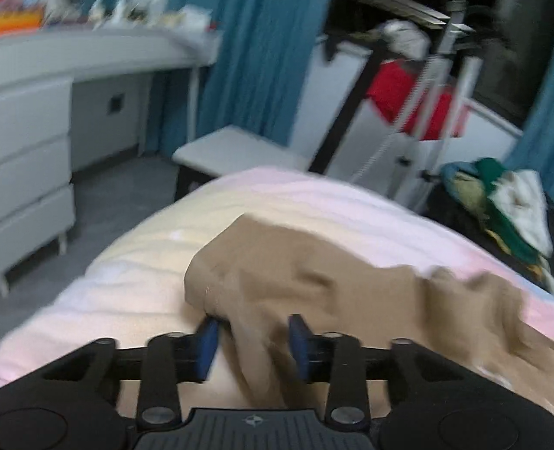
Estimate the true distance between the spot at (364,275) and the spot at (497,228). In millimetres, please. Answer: ~1039 millimetres
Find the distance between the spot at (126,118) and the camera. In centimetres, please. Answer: Around 151.2 centimetres.
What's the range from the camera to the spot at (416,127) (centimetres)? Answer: Depth: 100.9 centimetres.
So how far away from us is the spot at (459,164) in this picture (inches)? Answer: It's 47.6 inches away.
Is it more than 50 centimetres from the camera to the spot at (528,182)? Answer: Yes
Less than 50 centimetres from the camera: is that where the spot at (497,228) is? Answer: No
